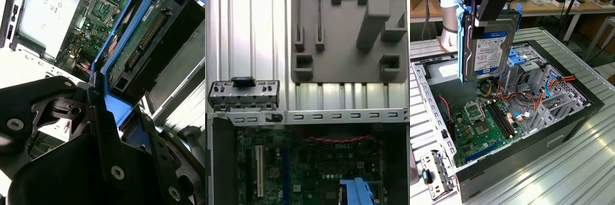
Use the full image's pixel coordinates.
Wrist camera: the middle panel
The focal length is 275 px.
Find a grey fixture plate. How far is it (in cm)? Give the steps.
Position in the image: (348, 28)
Opposite edges: (291, 24), (406, 24)
Size in the image = 406 − 291 = 115 px
Real size ≈ 19.9 cm
Depth = focal length × real size / size in the image = 275 × 19.9 / 115 = 47.6 cm
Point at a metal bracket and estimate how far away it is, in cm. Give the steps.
Position in the image: (243, 94)
Opposite edges: (208, 94), (278, 94)
Size in the image = 278 − 208 = 70 px
Real size ≈ 9.0 cm
Depth = focal length × real size / size in the image = 275 × 9.0 / 70 = 35.4 cm
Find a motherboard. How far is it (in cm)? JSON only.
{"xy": [302, 181], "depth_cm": 46.8}
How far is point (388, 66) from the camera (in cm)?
47.6
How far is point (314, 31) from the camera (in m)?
0.484
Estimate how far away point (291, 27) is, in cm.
48.2
